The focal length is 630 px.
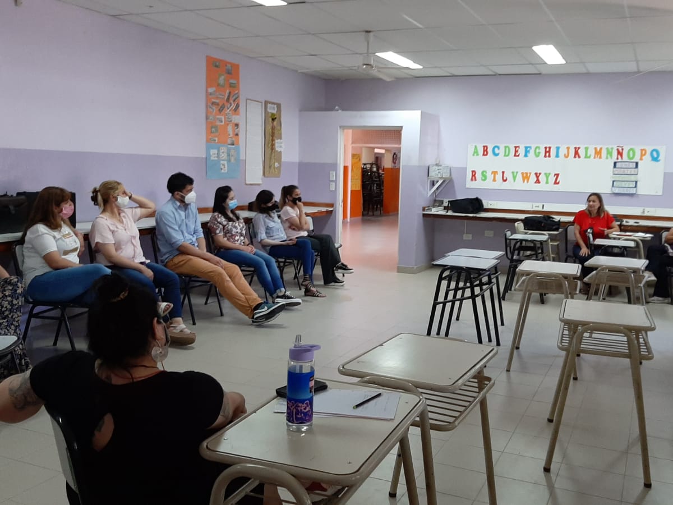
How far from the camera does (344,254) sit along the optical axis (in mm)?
9991

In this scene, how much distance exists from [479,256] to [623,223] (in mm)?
3472

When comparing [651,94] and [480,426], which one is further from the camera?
[651,94]

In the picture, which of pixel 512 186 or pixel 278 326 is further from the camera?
pixel 512 186

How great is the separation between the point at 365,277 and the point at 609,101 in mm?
3949

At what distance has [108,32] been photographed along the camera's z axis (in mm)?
5980

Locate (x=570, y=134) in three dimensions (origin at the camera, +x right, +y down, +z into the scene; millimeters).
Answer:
(3151, -1592, 8400)

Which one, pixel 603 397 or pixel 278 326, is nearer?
pixel 603 397

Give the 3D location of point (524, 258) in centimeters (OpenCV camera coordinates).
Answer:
(209, 7, 695)

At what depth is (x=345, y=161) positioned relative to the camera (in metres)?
15.0

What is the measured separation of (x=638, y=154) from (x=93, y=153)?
651cm

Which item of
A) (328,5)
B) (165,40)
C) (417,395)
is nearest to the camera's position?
(417,395)

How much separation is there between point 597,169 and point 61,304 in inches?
266

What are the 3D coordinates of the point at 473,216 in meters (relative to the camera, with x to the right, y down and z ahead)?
(1.86, -0.48, 8.48)

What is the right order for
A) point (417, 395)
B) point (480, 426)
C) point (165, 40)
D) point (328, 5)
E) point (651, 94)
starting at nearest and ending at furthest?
point (417, 395) → point (480, 426) → point (328, 5) → point (165, 40) → point (651, 94)

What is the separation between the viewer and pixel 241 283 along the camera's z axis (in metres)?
5.63

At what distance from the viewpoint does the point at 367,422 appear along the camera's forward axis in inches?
67.2

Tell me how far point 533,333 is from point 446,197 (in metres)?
4.12

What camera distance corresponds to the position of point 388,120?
8.42 m

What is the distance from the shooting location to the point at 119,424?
1573mm

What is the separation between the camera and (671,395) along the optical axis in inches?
154

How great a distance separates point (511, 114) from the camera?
28.5ft

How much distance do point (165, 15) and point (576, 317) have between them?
4.71 metres
